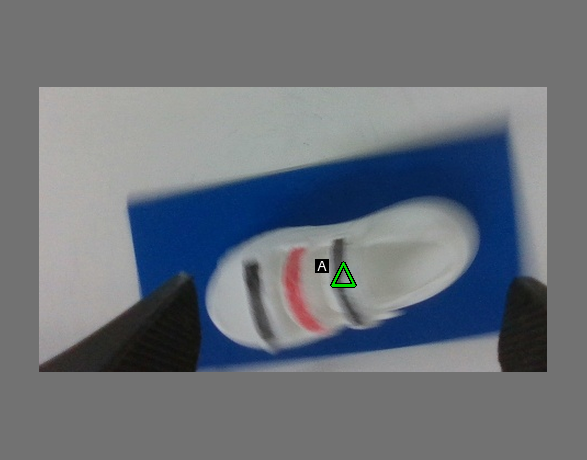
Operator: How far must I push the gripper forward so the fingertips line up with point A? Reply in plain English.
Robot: 3.6 inches ahead.
